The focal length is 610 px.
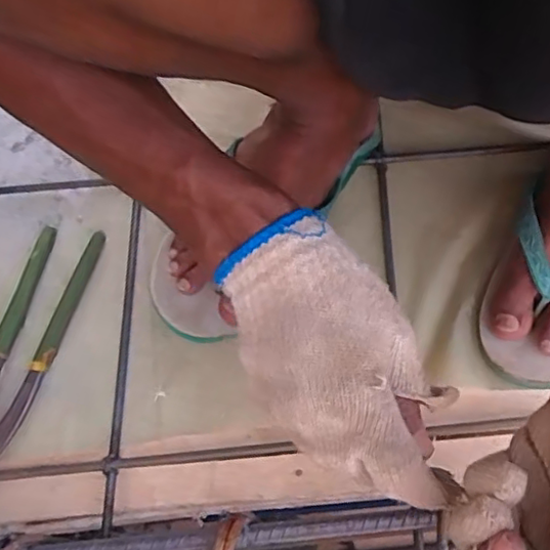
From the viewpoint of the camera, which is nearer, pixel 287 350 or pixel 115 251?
pixel 287 350

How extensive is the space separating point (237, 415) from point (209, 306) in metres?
0.09

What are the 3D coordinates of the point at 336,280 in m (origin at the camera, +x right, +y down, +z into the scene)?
(0.032, 0.003, 0.305)

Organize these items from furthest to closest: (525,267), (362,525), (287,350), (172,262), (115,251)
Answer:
(115,251) → (172,262) → (525,267) → (362,525) → (287,350)

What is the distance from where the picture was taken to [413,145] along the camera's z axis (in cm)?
55.6

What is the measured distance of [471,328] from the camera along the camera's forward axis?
460mm

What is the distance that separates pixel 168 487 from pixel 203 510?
0.03 metres

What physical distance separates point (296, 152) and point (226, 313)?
0.14 m

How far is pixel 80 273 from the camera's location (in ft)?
1.75

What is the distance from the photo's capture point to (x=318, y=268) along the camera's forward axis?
0.31 meters

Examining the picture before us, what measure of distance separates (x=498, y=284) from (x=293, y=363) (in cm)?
23.7

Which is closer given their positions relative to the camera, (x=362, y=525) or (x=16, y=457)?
(x=362, y=525)

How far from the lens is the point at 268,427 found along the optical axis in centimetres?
45.4

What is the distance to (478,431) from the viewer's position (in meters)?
0.44

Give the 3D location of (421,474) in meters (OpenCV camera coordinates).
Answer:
(0.072, 0.099, 0.291)

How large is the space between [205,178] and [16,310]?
276 mm

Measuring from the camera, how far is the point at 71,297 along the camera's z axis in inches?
20.80

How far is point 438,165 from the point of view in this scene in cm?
53.8

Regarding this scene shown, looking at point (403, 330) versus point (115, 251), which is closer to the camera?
point (403, 330)

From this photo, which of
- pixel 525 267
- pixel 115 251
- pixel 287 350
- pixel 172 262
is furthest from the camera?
pixel 115 251

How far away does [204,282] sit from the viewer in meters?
0.50

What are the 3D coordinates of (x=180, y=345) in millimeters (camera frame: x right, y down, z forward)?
(-72, 58, 508)

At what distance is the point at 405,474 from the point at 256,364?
9.5cm
